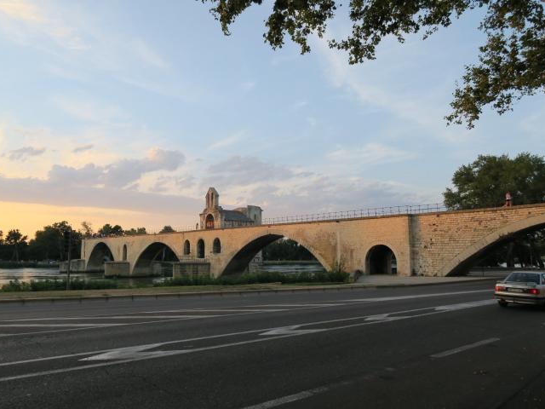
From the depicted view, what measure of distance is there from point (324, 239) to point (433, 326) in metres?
35.9

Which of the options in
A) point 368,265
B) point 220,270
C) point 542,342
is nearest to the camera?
point 542,342

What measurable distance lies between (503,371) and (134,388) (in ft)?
16.3

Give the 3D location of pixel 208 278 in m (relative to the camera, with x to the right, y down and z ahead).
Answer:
(-4.53, 5.19, 29.04)

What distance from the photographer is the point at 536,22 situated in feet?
35.6

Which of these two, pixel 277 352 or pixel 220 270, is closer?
pixel 277 352

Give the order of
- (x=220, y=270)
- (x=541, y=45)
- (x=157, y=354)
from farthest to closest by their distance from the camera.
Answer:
(x=220, y=270) → (x=541, y=45) → (x=157, y=354)

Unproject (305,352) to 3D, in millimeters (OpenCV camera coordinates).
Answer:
(516, 2338, 6571)

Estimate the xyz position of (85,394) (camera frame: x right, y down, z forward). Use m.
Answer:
(-2.00, 2.03, 4.38)

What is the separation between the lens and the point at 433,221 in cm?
3592

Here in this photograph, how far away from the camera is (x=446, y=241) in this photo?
114 feet

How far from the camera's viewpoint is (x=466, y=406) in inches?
176

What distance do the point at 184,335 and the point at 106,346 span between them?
4.94 feet

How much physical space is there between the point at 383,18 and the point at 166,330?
882 centimetres

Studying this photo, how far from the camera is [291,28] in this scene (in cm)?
1006

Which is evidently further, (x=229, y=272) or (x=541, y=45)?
(x=229, y=272)

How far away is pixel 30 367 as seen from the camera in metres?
5.33

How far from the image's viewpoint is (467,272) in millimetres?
37450

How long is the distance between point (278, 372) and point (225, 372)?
27.0 inches

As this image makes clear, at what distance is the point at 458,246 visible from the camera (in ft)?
111

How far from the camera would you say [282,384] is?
4.92m

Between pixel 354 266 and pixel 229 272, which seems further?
pixel 229 272

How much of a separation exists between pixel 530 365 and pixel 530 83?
24.6 ft
